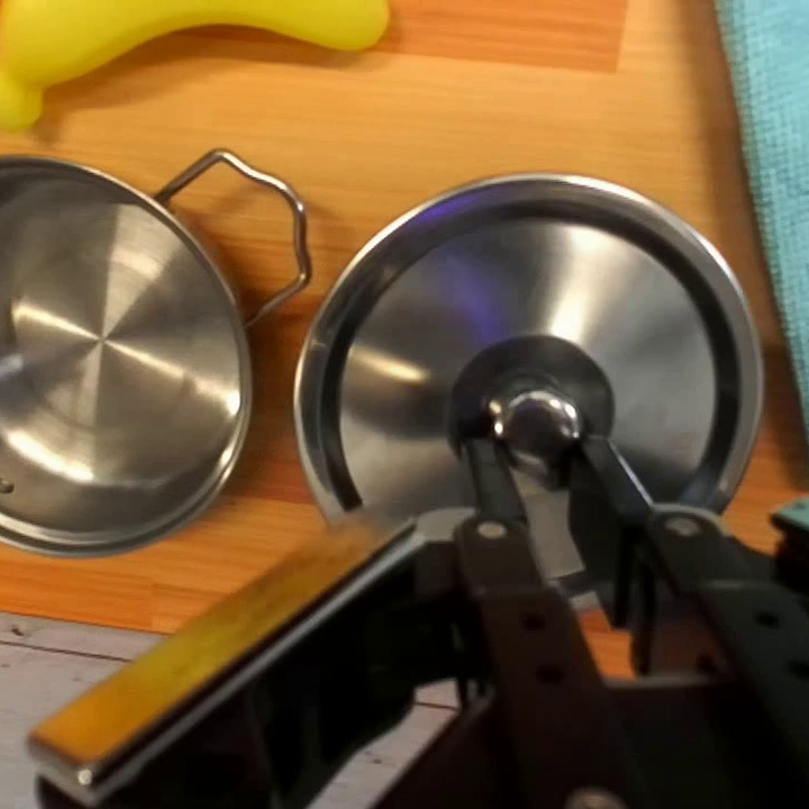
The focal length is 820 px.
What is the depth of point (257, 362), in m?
0.226
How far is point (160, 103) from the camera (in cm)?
20.7
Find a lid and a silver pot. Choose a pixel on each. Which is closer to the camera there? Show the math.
Lid: at (537, 288), depth ≈ 17.1 cm
Silver pot: at (53, 355), depth ≈ 22.3 cm
Compare the depths: 17.1 < 22.3
Closer: lid
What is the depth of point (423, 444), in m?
0.182
